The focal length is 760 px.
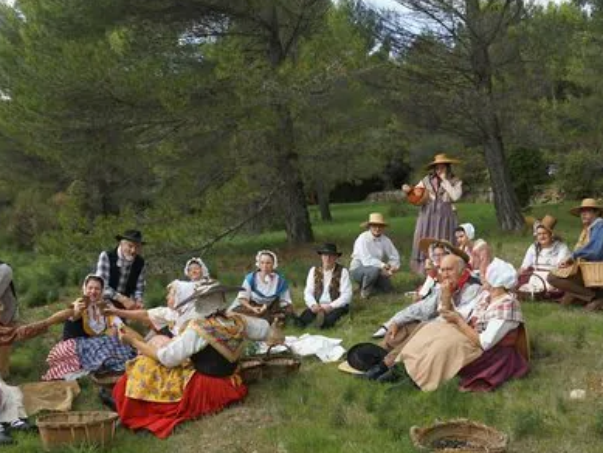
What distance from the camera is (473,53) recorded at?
14.3m

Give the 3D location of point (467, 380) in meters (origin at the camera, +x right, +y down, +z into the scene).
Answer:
(1.27, 1.17, 5.78)

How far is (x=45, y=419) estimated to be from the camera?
520 cm

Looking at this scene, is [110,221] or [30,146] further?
[30,146]

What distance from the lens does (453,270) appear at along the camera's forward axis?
622cm

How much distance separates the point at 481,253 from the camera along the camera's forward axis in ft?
24.3

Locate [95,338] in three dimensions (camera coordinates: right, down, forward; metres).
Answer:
(-1.86, 1.01, 6.94)

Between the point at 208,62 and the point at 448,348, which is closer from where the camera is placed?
the point at 448,348

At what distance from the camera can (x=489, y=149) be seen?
14819mm

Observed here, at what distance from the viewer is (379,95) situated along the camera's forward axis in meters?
14.3

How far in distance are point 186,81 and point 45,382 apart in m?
7.13

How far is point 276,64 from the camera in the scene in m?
13.9

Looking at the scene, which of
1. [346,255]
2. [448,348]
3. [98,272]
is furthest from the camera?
[346,255]

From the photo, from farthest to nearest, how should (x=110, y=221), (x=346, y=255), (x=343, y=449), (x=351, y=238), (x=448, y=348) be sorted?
(x=351, y=238), (x=346, y=255), (x=110, y=221), (x=448, y=348), (x=343, y=449)

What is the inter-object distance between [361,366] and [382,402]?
2.94ft

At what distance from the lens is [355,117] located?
14110mm

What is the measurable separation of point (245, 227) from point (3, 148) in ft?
41.0

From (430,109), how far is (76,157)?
659cm

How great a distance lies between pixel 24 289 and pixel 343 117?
6.19 metres

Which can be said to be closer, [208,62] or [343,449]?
[343,449]

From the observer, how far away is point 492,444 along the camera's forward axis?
4436 mm

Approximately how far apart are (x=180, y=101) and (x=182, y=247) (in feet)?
8.13

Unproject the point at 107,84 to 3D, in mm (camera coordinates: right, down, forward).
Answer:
(-3110, -2281, 12192)
